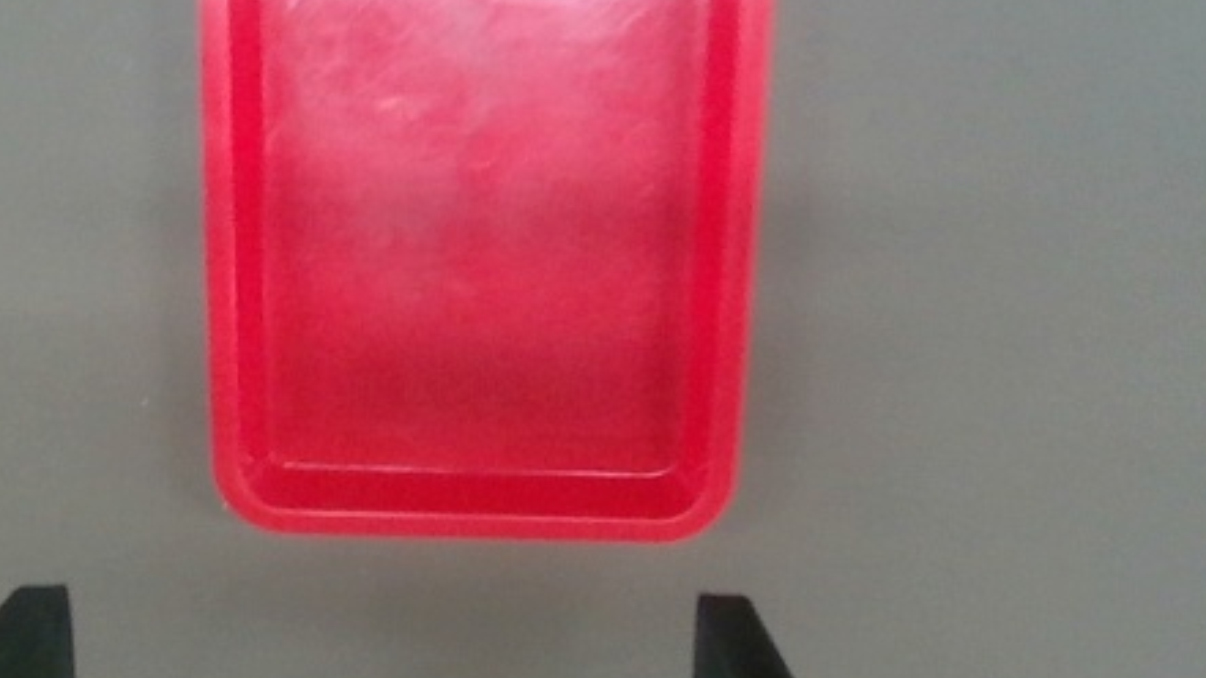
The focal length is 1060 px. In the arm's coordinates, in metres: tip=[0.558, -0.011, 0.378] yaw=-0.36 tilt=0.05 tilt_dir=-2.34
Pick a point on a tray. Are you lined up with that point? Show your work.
Tray: at (488, 200)
Spot straight below the gripper: (450, 228)
Gap right in the image ≈ 0.019 m
Gap up in the image ≈ 0.014 m
Image right, in the arm's axes = (cos(yaw), sin(yaw)) = (cos(-0.36), sin(-0.36)) = (0.936, -0.352)
Image up, in the arm's axes = (-sin(yaw), cos(yaw)) = (0.352, 0.936)
Move = gap right × image right + gap up × image up = 0.019 × (0.936, -0.352) + 0.014 × (0.352, 0.936) = (0.023, 0.006) m
Goal = tip + move = (0.558, -0.011) + (0.023, 0.006) = (0.581, -0.005) m
Length of the move = √(0.023² + 0.006²) = 0.024 m
Lined up (within 0.02 m)? 0.024 ≥ 0.02, so no
